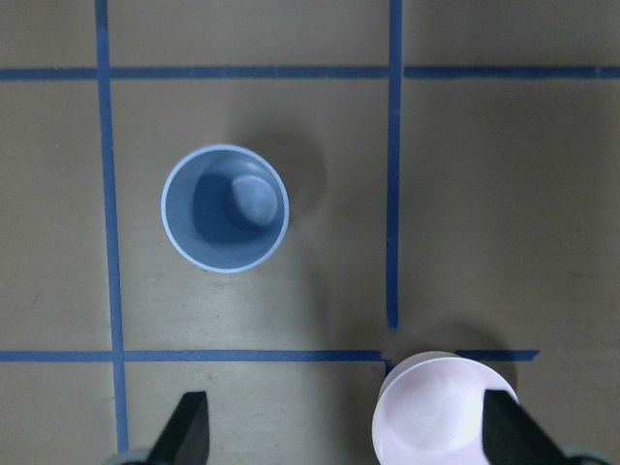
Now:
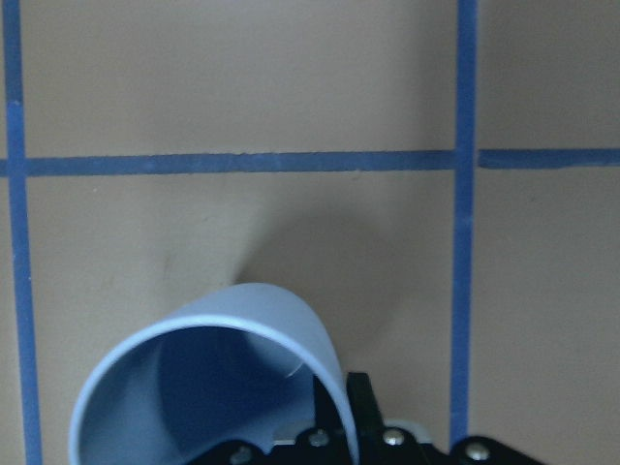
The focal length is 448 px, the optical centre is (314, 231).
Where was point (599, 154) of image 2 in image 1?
[479, 70]
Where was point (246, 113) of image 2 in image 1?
[256, 39]
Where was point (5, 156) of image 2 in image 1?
[95, 65]
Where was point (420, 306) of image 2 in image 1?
[366, 167]
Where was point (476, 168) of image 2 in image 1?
[402, 78]
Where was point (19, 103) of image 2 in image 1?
[105, 28]
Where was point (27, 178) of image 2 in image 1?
[111, 80]
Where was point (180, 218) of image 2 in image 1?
[212, 108]
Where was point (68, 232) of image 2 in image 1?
[137, 116]
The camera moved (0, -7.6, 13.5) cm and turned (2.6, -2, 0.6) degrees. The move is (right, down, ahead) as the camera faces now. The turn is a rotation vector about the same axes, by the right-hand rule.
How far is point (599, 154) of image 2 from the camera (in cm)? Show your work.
Match in image 1: (479, 70)
Lens distortion: small
With the camera's turn undone = (479, 70) rotated by (-2.6, 2, -0.6) degrees = (493, 89)
Shift in x = 493 - 599 = -106 px
Pixels from centre = 493 - 314 = 179 px
Depth = (focal length * move right - pixels from centre * move ahead) / shift = (448 * 0 - 179 * 13.5) / (-106) = (0 - 2416.5) / (-106) = -2416.5 / (-106) = 22.8 cm
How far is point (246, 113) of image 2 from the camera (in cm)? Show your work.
Match in image 1: (256, 39)
Lens distortion: small
With the camera's turn undone = (256, 39) rotated by (-2.6, 2, -0.6) degrees = (271, 64)
Shift in y = 64 - 113 = -49 px
Pixels from centre = 64 - 231 = -167 px
Depth = (focal length * move down - pixels from centre * move ahead) / shift = (448 * (-7.6) - (-167) * 13.5) / (-49) = (-3404.8 - (-2254.5)) / (-49) = -1150.3 / (-49) = 23.5 cm
